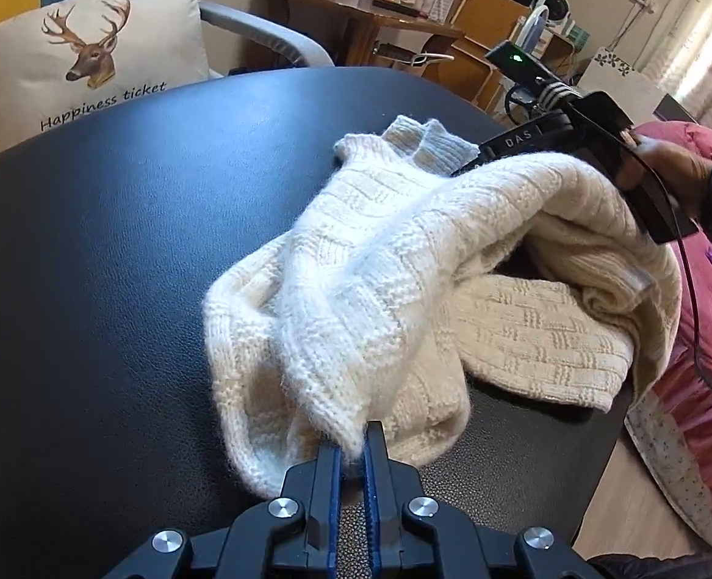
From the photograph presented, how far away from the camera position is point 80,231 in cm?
19.5

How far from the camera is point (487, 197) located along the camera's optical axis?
168 millimetres

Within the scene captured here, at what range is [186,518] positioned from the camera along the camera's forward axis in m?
0.124

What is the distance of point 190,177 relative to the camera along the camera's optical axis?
0.250 m

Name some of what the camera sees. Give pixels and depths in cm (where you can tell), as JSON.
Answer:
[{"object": "deer-print cushion", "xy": [91, 71], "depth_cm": 48.7}, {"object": "cream knit sweater", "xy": [402, 271]}, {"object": "wooden desk", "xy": [352, 14], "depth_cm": 82.6}, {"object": "round black table", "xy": [48, 296], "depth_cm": 16.2}]

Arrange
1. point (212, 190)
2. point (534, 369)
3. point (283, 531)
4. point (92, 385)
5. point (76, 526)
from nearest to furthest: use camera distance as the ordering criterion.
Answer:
1. point (283, 531)
2. point (76, 526)
3. point (92, 385)
4. point (534, 369)
5. point (212, 190)

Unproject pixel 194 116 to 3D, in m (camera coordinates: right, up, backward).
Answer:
(-0.150, 0.169, -0.306)

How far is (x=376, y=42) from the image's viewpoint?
0.943m

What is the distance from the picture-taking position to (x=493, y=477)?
174 mm

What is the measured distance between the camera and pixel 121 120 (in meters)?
0.284

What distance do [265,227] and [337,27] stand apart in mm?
1322

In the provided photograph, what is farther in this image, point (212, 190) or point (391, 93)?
point (391, 93)

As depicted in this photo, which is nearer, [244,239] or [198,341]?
[198,341]

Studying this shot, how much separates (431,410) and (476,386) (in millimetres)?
69

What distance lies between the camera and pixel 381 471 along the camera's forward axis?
3.54 inches

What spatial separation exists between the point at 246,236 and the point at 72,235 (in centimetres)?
12.1

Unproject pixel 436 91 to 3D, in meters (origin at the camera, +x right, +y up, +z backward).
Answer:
(0.124, 0.310, -0.513)

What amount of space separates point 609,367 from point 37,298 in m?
0.362
